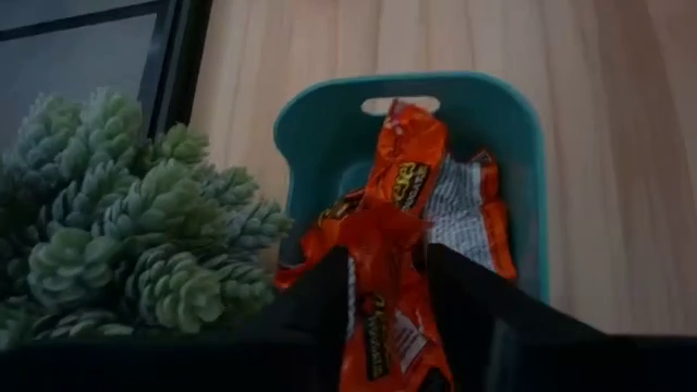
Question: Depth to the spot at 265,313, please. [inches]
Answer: Approximately 2.6in

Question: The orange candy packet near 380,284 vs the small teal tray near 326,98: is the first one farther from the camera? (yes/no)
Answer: No

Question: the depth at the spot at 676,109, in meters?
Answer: Approximately 0.161m

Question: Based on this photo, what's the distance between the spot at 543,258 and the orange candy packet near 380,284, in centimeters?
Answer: Approximately 5.2cm

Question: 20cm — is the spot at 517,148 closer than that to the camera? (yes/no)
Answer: Yes

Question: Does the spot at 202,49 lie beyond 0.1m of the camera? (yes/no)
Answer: Yes

